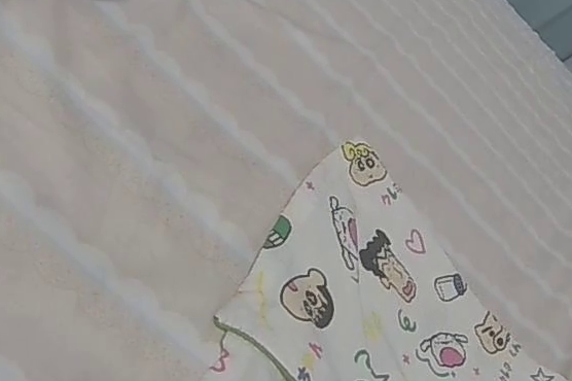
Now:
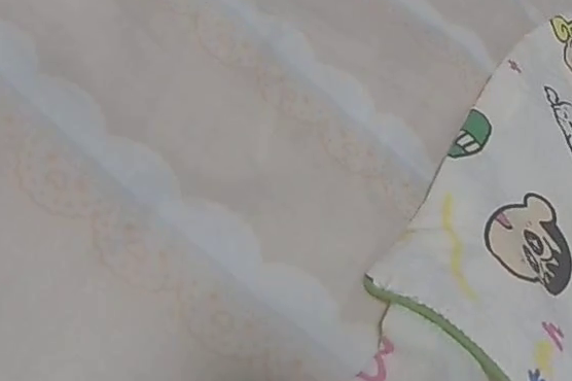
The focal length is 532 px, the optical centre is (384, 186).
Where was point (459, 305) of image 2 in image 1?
[262, 333]
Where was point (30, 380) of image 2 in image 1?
[52, 371]
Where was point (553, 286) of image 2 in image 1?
[320, 323]
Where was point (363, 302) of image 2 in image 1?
[212, 330]
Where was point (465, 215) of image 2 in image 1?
[270, 283]
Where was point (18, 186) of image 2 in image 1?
[35, 273]
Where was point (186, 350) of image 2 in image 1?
[125, 355]
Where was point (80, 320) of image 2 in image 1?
[74, 341]
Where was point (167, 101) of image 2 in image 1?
[107, 222]
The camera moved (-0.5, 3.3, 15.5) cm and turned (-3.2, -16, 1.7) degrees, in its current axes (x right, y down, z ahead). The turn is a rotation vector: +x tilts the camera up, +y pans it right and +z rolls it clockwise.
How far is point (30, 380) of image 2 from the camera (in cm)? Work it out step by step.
Same point in image 1: (52, 371)
Lens distortion: too large to triangulate
Depth: about 10.7 cm
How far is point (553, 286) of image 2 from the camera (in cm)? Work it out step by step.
Same point in image 1: (320, 323)
Lens distortion: too large to triangulate
Depth: about 18.8 cm
